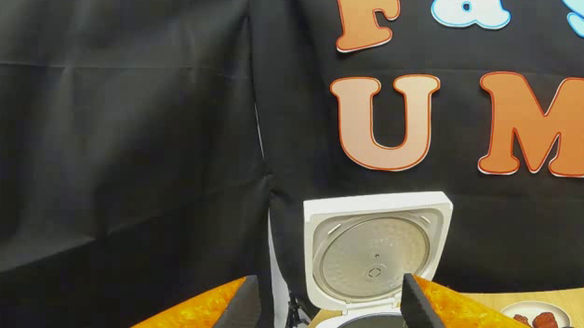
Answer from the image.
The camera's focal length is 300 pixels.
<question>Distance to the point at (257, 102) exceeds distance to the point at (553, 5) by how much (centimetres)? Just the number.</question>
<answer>54.3</answer>
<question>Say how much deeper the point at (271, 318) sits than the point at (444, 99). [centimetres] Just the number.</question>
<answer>44.1</answer>
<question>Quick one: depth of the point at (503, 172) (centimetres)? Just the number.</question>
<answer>66.3</answer>
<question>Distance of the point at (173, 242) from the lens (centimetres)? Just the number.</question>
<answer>71.9</answer>
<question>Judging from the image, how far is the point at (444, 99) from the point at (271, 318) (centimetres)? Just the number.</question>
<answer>119.9</answer>
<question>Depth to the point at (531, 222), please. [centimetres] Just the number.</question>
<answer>63.3</answer>
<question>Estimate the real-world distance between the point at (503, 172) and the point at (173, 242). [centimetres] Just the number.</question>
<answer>91.8</answer>
